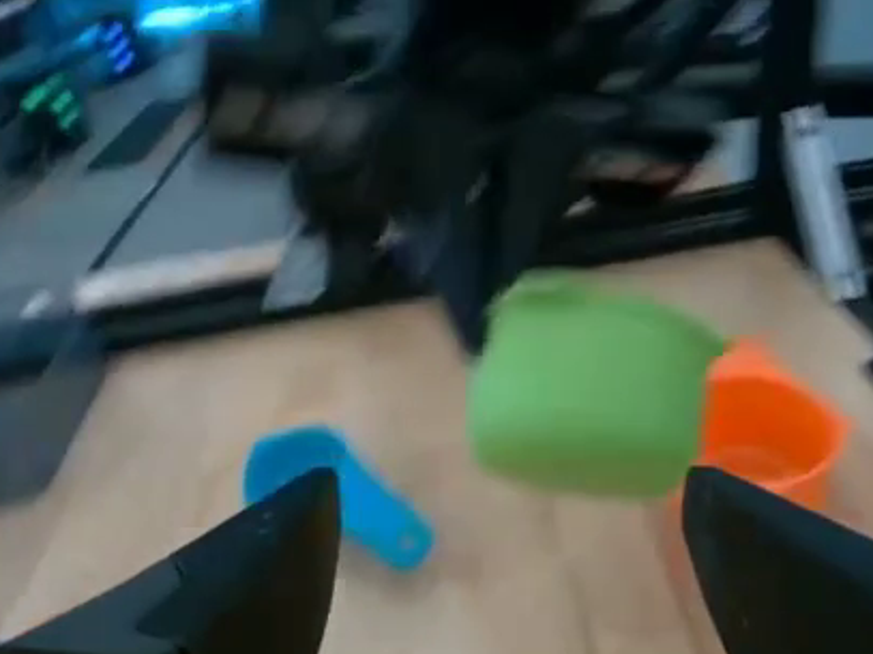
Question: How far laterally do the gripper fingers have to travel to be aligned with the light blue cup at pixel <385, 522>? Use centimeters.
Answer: The left/right gap between the gripper fingers and the light blue cup at pixel <385, 522> measures 4.8 cm to the left.

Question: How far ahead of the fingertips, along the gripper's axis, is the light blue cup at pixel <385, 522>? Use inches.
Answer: Only counting the approach direction, the light blue cup at pixel <385, 522> is forward of the fingertip plane by 9.2 in.

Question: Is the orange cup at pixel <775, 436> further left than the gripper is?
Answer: no

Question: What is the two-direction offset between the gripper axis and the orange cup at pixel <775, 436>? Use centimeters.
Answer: The in-plane displacement from the gripper axis to the orange cup at pixel <775, 436> amounts to 16.6 cm to the right and 10.0 cm down.

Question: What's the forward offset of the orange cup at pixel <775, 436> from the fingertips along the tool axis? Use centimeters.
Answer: Ignoring sideways offset, the orange cup at pixel <775, 436> is ahead of the fingertips along the approach axis by 25.4 cm.

